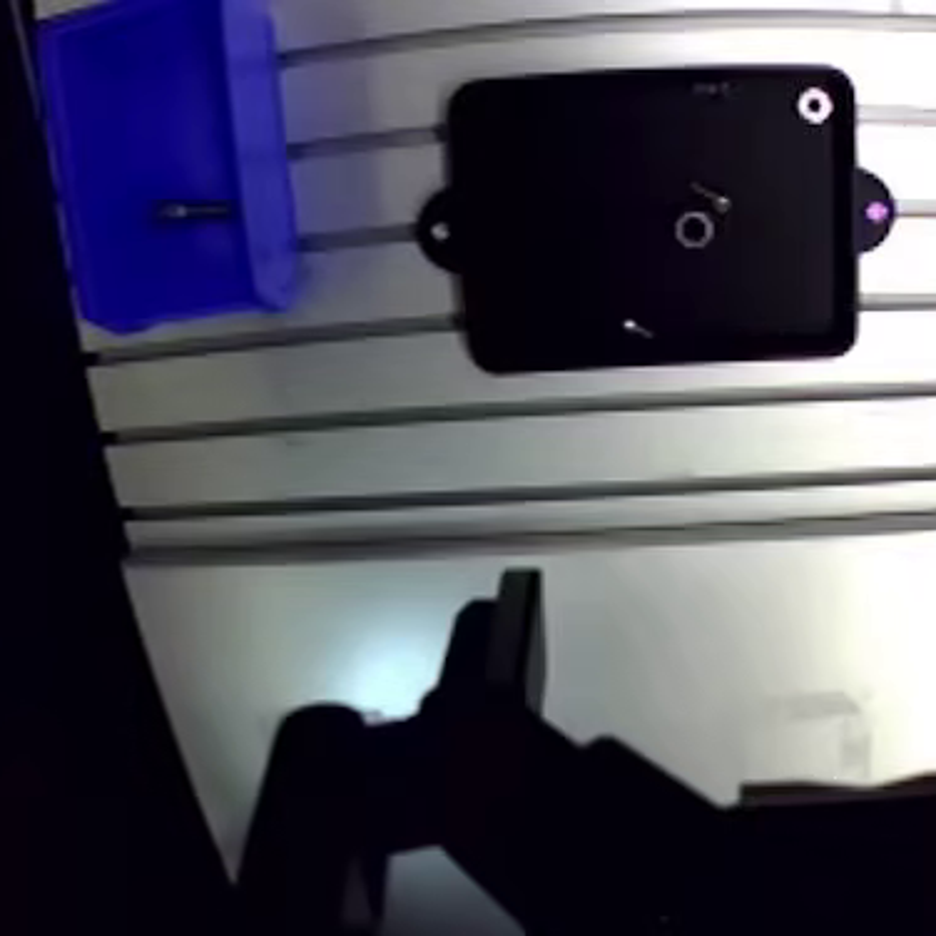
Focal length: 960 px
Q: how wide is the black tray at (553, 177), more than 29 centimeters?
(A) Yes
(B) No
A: (B)
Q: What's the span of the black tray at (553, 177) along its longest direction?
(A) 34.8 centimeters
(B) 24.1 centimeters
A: (B)
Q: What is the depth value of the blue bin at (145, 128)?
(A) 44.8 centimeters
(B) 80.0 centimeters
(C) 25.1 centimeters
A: (A)
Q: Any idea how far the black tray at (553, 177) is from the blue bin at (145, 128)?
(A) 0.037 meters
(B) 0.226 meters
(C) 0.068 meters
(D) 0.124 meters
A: (B)
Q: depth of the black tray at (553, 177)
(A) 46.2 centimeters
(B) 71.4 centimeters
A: (A)
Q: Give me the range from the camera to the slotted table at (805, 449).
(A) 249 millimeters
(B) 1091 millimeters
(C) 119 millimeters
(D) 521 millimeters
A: (D)
